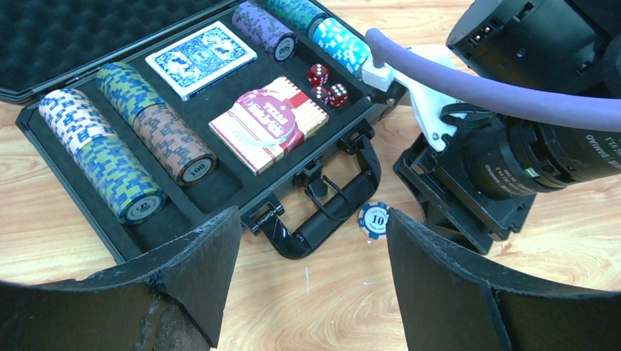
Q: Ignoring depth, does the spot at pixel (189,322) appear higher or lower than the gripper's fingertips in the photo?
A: Lower
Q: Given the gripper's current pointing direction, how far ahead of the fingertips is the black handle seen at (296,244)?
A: 4.8cm
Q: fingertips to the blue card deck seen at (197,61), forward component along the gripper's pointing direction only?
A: 20.8cm
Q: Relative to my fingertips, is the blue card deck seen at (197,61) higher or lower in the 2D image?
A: Higher
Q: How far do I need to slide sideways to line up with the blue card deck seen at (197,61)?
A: Left: 11.8cm
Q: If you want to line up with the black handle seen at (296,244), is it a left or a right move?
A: Left
